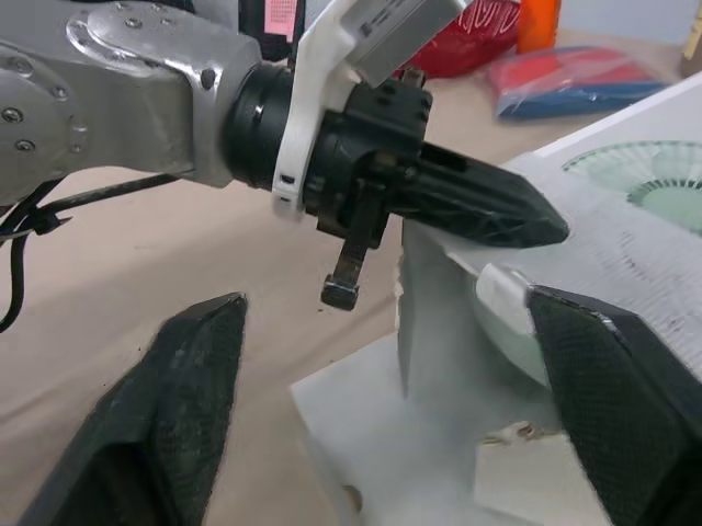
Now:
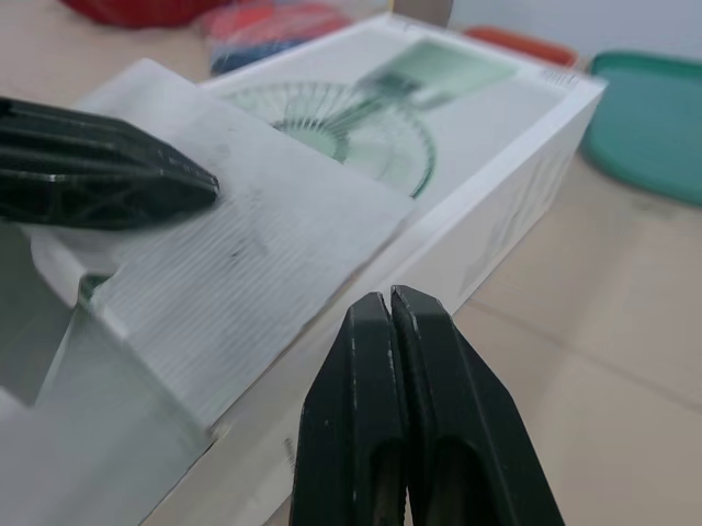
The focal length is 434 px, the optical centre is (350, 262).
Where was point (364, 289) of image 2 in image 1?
out of view
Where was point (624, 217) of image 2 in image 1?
out of view
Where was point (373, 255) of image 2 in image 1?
out of view
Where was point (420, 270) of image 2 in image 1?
out of view
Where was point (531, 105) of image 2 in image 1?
out of view
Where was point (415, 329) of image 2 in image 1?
on the gripper
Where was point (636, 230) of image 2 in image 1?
out of view
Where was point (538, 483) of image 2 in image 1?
on the gripper
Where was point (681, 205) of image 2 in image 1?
out of view
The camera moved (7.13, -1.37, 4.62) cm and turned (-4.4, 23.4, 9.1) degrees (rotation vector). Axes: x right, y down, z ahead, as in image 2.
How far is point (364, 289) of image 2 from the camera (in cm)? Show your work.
In image 1: out of view, so can't triangulate
Estimated depth ~ 11.9 cm
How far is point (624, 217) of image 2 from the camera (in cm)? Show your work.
In image 1: out of view, so can't triangulate
Estimated depth ~ 29.4 cm
